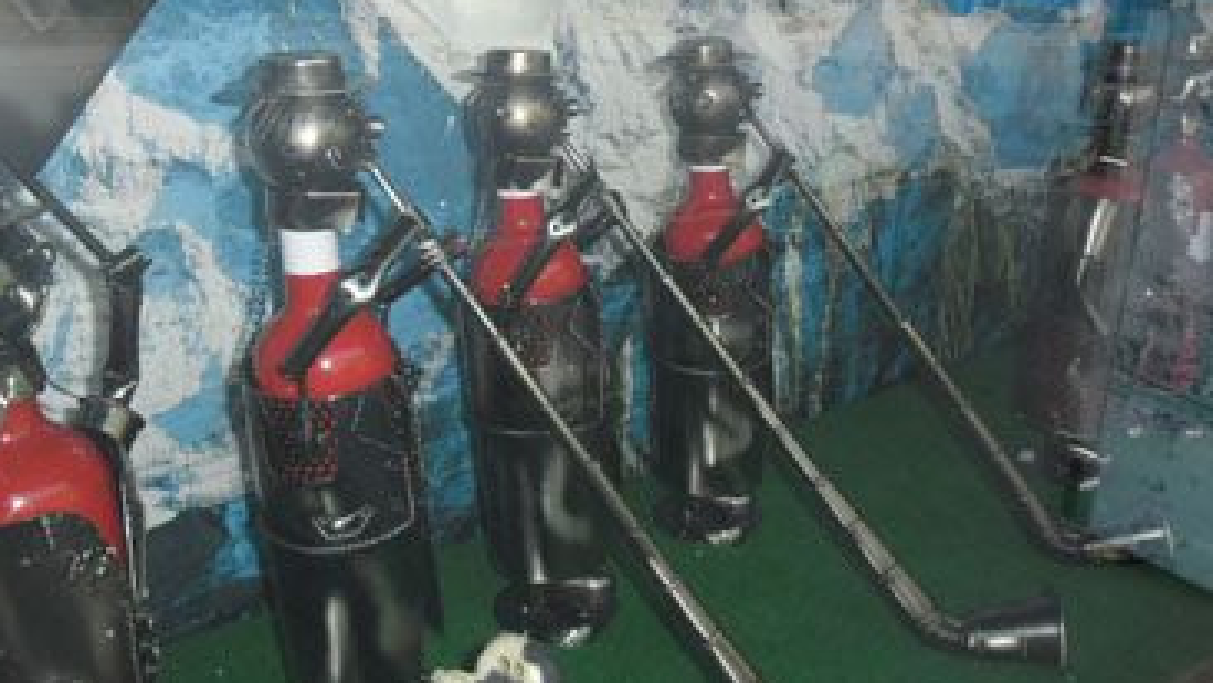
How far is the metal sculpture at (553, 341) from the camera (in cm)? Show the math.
Edges: (495, 48), (568, 646)
Physical size ≈ 40.1 cm
Apparent size = sqrt((568 - 495)^2 + (646 - 48)^2) = 602 px
Focal length ≈ 1160 px
Distance = focal length * physical size / apparent size = 1160 * 40.1 / 602 = 77.3 cm
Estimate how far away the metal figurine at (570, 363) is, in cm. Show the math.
Edges: (495, 48), (567, 644)
Physical size ≈ 40.0 cm
Apparent size = sqrt((567 - 495)^2 + (644 - 48)^2) = 600 px
Distance = focal length * physical size / apparent size = 1160 * 40.0 / 600 = 77.3 cm
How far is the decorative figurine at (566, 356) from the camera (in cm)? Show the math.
Edges: (495, 49), (570, 645)
Physical size ≈ 40.0 cm
Apparent size = sqrt((570 - 495)^2 + (645 - 49)^2) = 601 px
Distance = focal length * physical size / apparent size = 1160 * 40.0 / 601 = 77.2 cm
